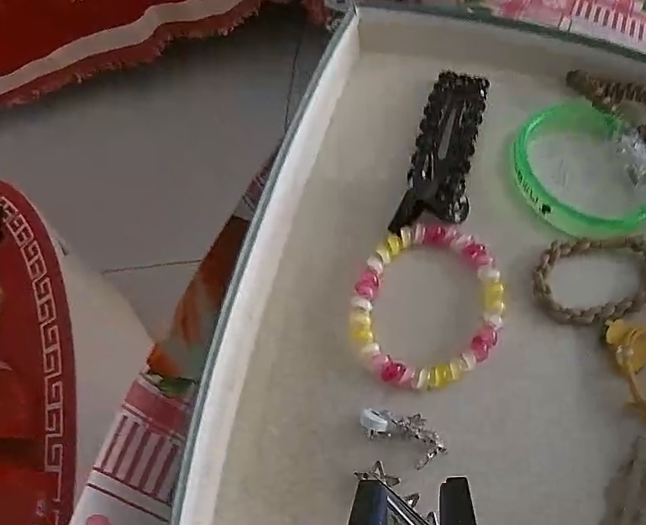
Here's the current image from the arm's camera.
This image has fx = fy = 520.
estimated depth of the point at (639, 42) - 0.289 metres.
the point at (112, 481) distance to camera - 0.179 metres.
camera distance difference the point at (112, 374) vs the point at (590, 384) - 0.340 metres.
measured depth of the point at (66, 249) - 0.587 metres.
